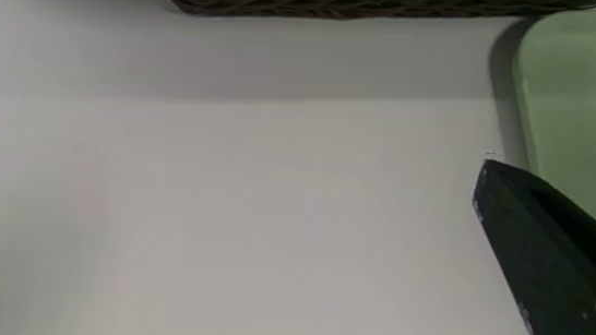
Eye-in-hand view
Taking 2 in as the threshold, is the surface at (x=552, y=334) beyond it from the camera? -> yes
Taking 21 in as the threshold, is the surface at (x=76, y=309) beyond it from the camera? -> no
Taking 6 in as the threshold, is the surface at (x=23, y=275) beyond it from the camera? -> yes
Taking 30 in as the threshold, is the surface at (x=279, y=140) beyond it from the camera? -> no
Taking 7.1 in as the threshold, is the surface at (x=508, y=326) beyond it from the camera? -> yes
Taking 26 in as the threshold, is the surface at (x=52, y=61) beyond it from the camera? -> no
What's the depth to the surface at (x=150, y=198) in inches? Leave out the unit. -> 12.9
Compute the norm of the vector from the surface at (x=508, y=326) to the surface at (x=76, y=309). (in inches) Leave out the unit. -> 7.6
